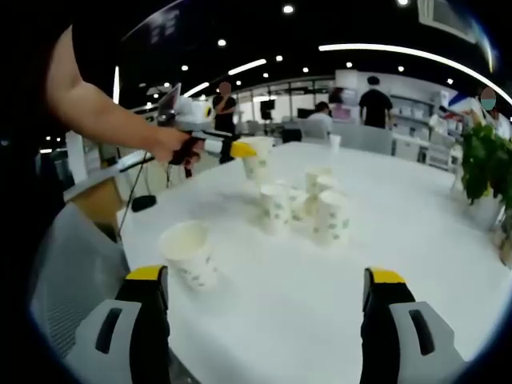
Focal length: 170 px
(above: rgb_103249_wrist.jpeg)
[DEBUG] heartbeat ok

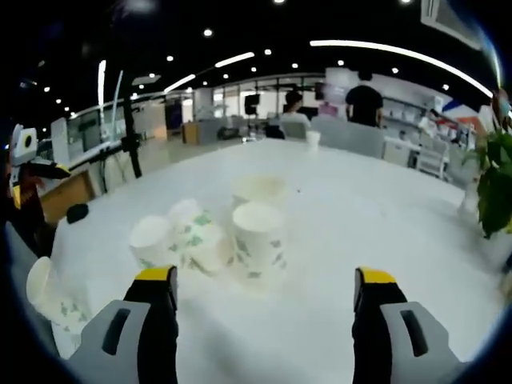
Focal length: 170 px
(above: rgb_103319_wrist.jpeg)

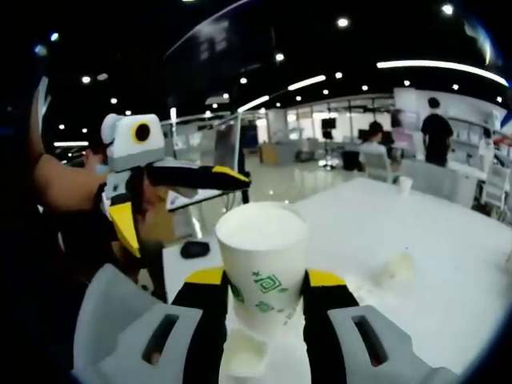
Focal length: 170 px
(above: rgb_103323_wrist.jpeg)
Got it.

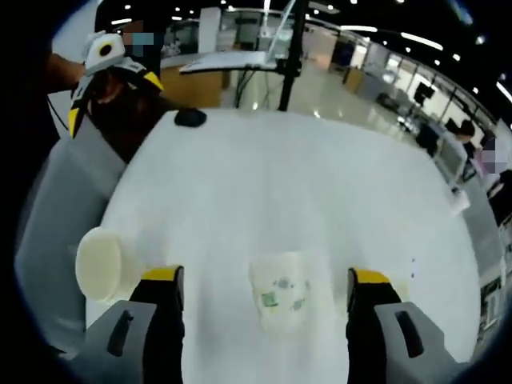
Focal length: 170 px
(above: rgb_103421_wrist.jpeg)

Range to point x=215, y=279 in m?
0.204 m
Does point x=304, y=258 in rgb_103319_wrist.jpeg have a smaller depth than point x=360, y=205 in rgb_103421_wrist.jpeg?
yep
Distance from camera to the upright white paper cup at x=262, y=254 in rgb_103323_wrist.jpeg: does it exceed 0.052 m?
yep
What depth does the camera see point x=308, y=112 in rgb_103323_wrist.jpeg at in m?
6.222 m
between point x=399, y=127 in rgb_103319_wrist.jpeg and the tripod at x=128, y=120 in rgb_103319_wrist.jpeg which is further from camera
point x=399, y=127 in rgb_103319_wrist.jpeg
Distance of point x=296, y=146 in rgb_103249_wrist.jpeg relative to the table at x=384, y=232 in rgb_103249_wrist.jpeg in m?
0.921 m
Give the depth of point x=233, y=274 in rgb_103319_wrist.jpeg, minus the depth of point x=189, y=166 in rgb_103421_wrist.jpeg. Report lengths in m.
-0.111 m
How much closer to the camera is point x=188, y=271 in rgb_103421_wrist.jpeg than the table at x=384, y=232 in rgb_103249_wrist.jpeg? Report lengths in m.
0.068 m
